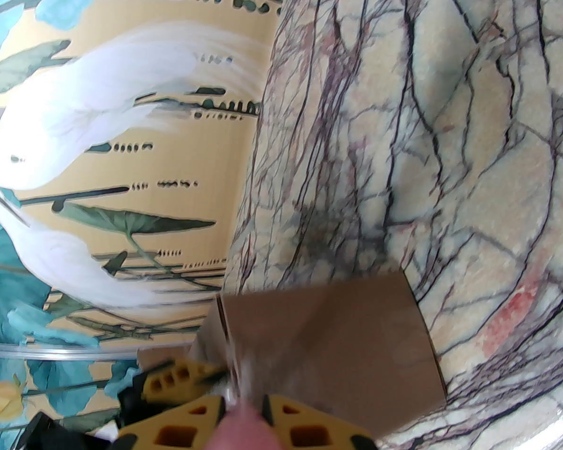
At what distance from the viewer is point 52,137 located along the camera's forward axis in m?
0.434

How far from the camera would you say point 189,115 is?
52.3 centimetres

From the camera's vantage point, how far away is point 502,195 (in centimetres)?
17.1

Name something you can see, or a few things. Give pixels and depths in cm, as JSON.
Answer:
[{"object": "box", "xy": [342, 337], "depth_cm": 21.2}]

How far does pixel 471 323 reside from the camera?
19.3 cm

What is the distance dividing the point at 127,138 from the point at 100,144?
51 millimetres

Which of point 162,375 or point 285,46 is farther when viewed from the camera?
point 285,46

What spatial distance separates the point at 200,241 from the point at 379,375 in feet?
1.913

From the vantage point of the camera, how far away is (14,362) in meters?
0.683

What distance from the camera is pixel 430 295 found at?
0.766ft

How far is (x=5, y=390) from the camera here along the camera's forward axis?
1.927 ft

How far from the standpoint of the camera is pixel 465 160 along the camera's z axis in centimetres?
19.8

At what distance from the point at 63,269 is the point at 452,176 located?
2.537ft

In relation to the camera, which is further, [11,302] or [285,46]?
[11,302]

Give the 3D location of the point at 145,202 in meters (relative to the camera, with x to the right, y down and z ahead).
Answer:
(-0.273, -0.046, 0.600)

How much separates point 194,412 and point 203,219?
63.1 cm

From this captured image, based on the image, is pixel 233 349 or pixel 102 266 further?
pixel 102 266

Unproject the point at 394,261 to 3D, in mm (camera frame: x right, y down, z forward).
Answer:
(103, 33, 273)
